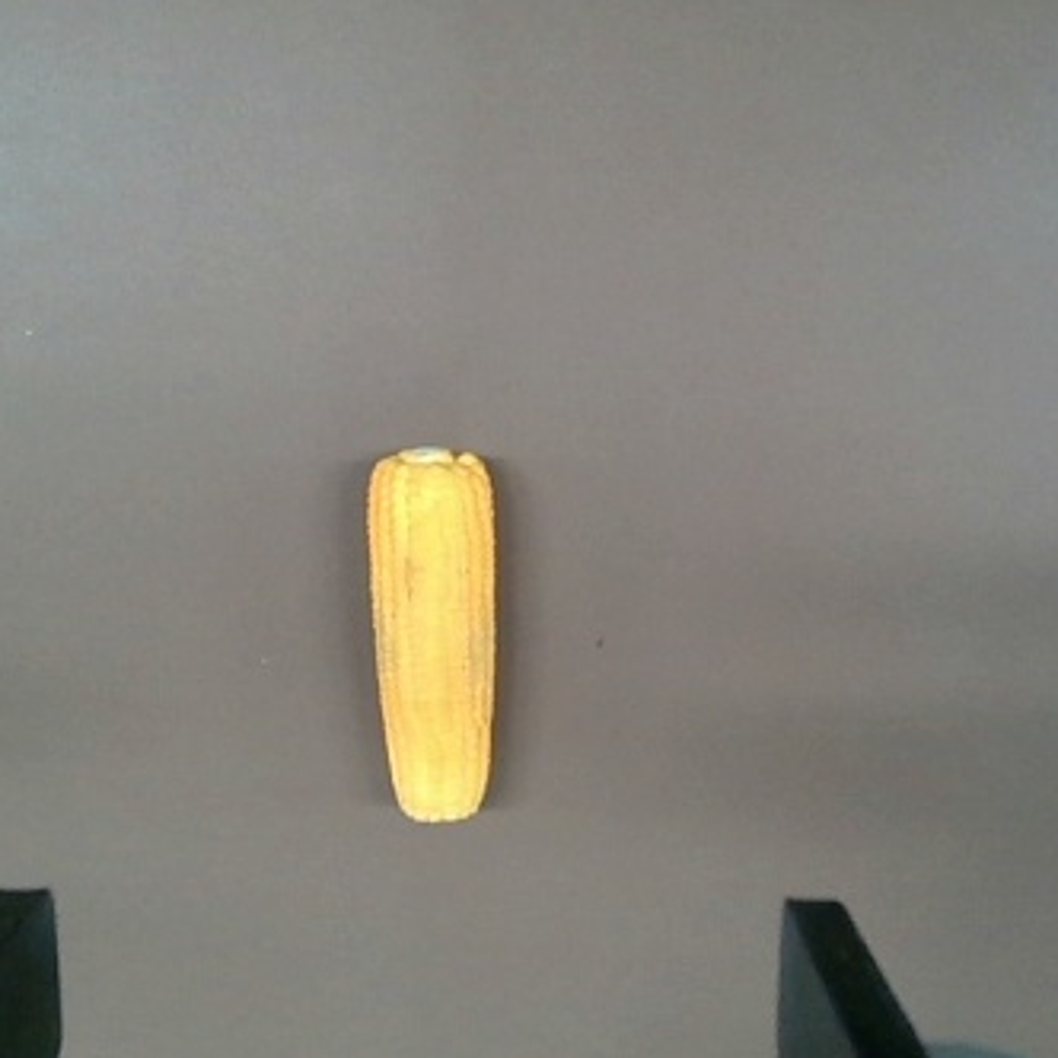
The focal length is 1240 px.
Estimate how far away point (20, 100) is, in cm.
51.5
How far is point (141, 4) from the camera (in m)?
0.51
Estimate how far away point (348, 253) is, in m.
0.52
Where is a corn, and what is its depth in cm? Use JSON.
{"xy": [428, 492], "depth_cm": 48.8}
